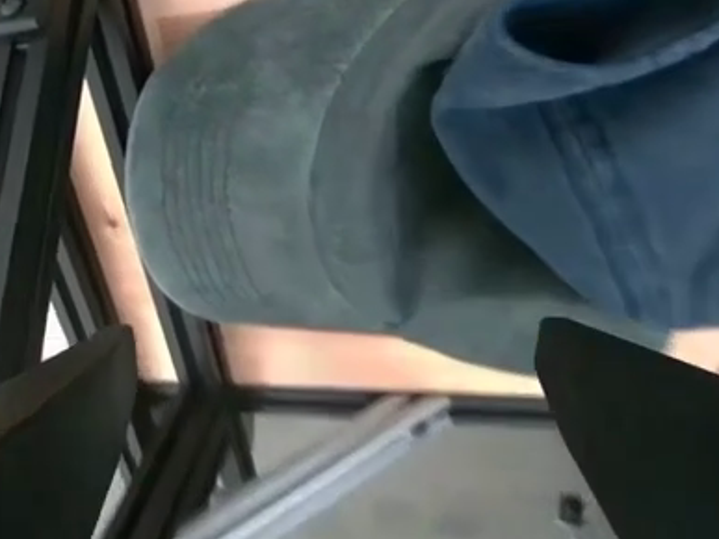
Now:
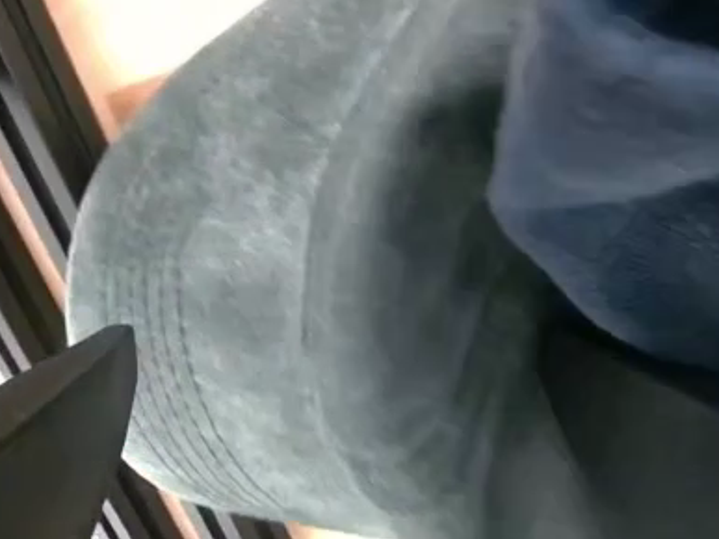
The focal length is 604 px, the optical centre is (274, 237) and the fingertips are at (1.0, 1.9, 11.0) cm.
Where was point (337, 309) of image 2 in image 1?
[336, 161]
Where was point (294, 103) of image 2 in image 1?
[318, 49]
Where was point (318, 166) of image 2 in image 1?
[333, 85]
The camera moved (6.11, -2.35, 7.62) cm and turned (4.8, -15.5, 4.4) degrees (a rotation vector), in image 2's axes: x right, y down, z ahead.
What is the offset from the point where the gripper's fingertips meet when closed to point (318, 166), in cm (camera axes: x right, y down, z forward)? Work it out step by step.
Match in image 1: (333, 85)
Lens distortion: small
Without the rotation = (333, 85) rotated by (-4.8, 15.5, -4.4) degrees = (493, 120)
Parallax in x = 493 - 318 = 175 px
Pixels from centre = 493 - 274 = 219 px
Depth = (focal length * move right - pixels from centre * move ahead) / parallax = (604 * 6.11 - 219 * 7.62) / 175 = (3690.44 - 1668.78) / 175 = 2021.66 / 175 = 11.6 cm
Right of the camera = (x - centre x) * depth / focal length = (318 - 274) * 11.6 / 604 = 0.8 cm
Down from the camera = (y - centre y) * depth / focal length = (166 - 237) * 11.6 / 604 = -1.4 cm
Offset = (right, down, depth) - fingertips = (0.8, -1.4, 11.6) - (1.0, 1.9, 11.0) = (-0.2, -3.3, 0.6) cm
Between the fingers? no
